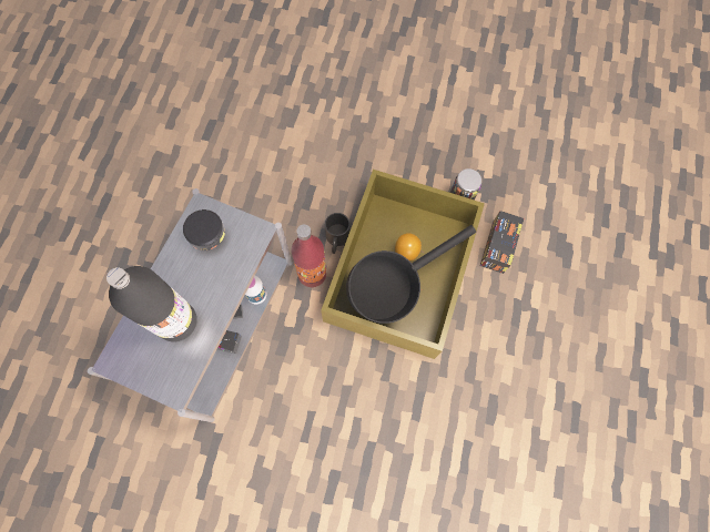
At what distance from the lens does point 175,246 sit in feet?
3.905

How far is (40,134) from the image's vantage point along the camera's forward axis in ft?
5.138

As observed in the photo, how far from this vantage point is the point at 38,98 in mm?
1605

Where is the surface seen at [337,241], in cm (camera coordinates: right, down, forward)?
(-4.5, -6.6, 143.5)

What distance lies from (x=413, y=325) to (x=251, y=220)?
49.7 centimetres

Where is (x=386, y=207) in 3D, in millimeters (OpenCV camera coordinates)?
(88, -162, 1506)

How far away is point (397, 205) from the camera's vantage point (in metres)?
1.509

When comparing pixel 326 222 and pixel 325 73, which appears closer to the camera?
pixel 326 222

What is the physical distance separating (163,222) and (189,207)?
1.001 feet

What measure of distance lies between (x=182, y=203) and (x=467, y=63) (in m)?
0.952

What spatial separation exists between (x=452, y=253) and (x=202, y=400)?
744 mm

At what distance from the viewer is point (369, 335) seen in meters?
1.367

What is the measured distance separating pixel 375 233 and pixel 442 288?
234 millimetres

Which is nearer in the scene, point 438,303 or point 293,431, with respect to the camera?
point 293,431

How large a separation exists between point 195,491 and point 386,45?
1364mm

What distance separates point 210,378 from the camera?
4.386 feet

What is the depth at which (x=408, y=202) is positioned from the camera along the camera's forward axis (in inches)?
58.75

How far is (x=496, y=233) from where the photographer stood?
4.624 ft

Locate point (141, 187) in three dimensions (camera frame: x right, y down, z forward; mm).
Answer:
(-597, -219, 1517)

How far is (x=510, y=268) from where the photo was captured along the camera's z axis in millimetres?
1458
